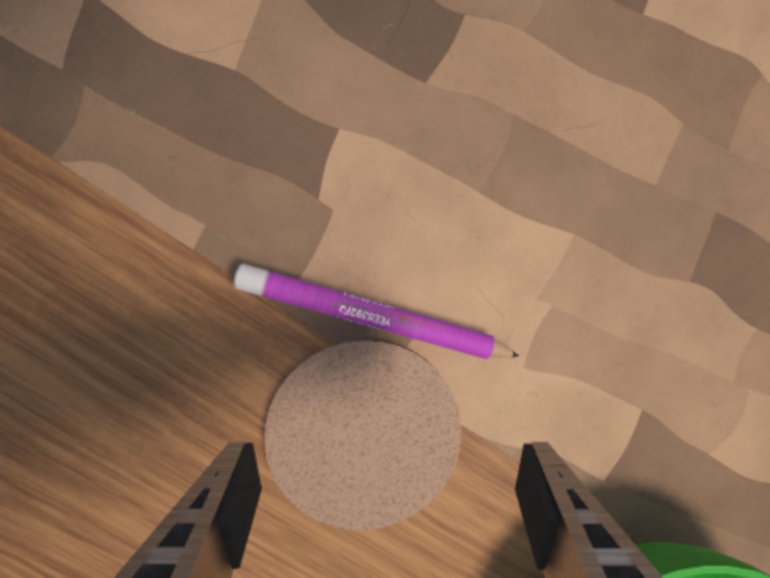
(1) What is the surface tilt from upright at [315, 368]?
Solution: roughly 89 degrees
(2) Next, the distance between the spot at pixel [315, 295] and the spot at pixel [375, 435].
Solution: roughly 6.7 centimeters
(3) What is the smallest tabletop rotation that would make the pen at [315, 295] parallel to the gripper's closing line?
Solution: roughly 17 degrees
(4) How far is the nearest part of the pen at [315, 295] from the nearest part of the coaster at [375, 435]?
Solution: roughly 0.5 centimeters
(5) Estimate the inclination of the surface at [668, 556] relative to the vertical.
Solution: roughly 16 degrees
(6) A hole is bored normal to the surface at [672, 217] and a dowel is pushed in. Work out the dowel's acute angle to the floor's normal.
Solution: roughly 0 degrees
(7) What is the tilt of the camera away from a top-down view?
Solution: roughly 8 degrees
